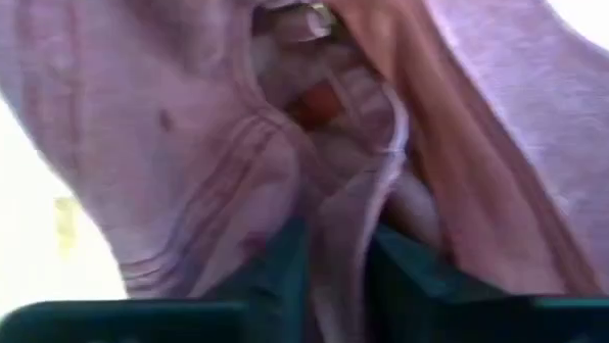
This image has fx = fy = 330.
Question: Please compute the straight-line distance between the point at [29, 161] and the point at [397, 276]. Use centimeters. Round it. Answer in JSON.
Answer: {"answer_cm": 21}

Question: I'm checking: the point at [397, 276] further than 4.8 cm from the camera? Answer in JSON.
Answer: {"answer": true}

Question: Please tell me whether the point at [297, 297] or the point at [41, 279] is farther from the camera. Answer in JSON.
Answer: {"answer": "point at [41, 279]"}

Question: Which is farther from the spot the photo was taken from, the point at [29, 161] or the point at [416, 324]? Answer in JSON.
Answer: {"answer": "point at [29, 161]"}

